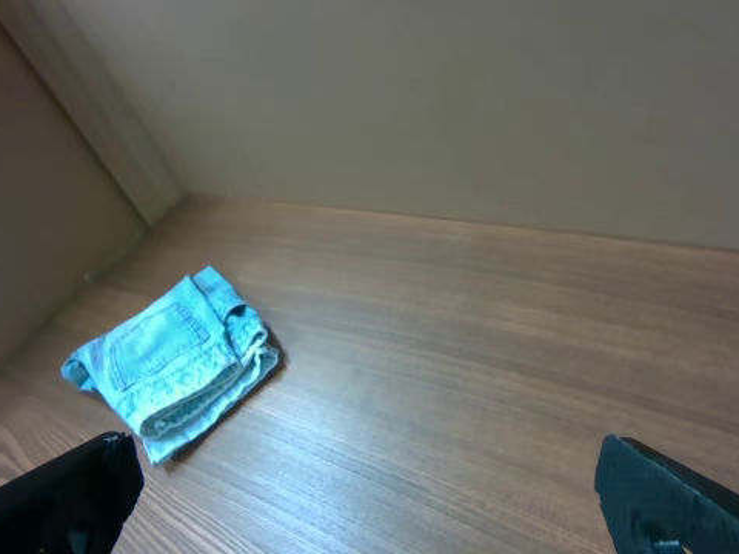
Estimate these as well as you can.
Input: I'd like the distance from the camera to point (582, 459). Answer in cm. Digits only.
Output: 45.9
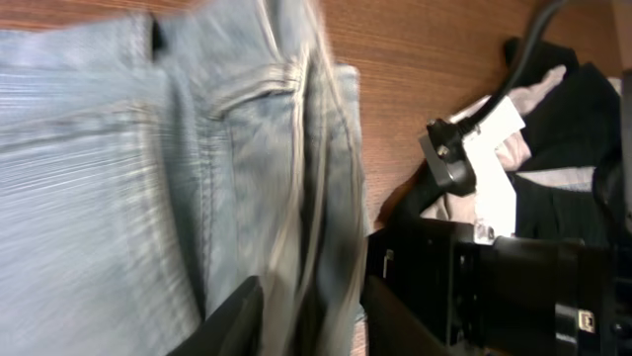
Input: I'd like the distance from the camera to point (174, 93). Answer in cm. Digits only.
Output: 19.6
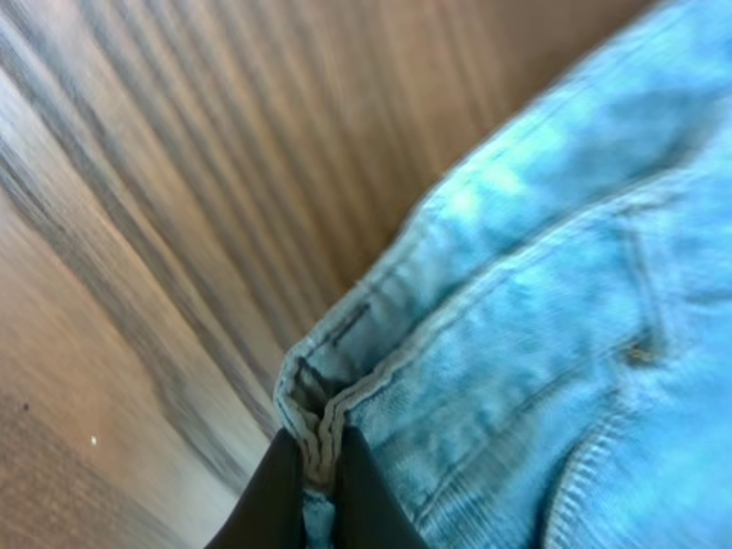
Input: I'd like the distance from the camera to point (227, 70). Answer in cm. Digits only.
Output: 10.7
